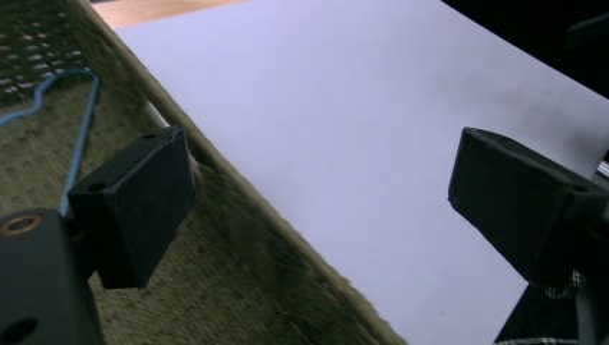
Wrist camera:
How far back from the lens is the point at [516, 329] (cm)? 26 cm
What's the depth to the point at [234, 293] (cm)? 22 cm
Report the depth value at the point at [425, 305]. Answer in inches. 10 in
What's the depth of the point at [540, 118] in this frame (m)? 0.44 m
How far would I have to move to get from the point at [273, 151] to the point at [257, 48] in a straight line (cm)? 17 cm
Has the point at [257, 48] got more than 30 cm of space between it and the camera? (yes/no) yes
